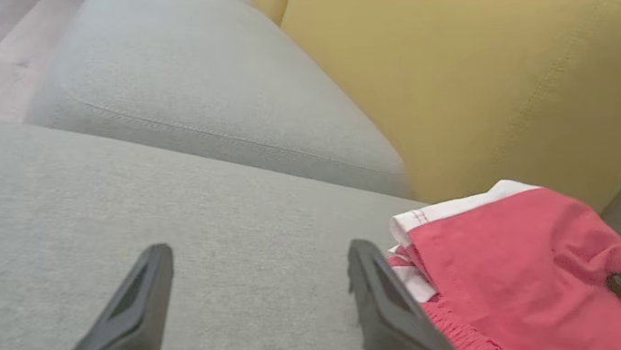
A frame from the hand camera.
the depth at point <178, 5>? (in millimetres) Approximately 1007 mm
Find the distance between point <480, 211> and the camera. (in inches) Approximately 11.0 in
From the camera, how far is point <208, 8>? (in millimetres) Approximately 1095 mm
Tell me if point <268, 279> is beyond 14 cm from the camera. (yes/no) Yes
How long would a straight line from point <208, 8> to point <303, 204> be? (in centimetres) Approximately 86.4 cm
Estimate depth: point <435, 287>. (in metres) Approximately 0.252 m
